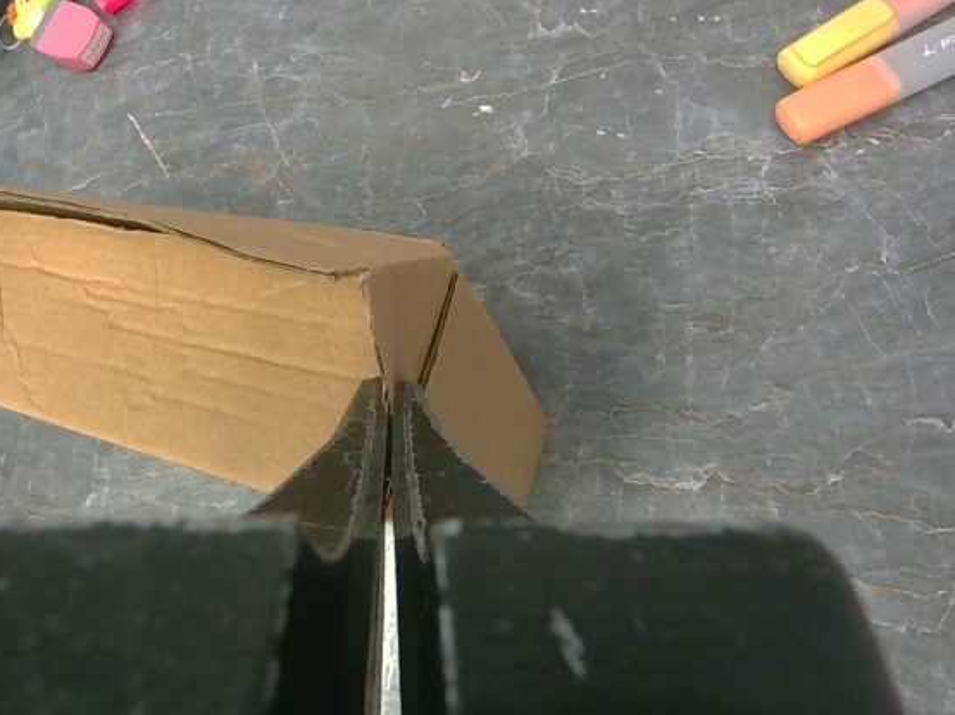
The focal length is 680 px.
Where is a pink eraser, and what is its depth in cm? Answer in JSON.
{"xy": [71, 35], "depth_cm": 47.3}
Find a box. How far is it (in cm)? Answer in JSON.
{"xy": [199, 340], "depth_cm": 17.4}
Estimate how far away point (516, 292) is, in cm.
33.7
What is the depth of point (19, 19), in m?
0.505
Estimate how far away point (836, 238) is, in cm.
29.4
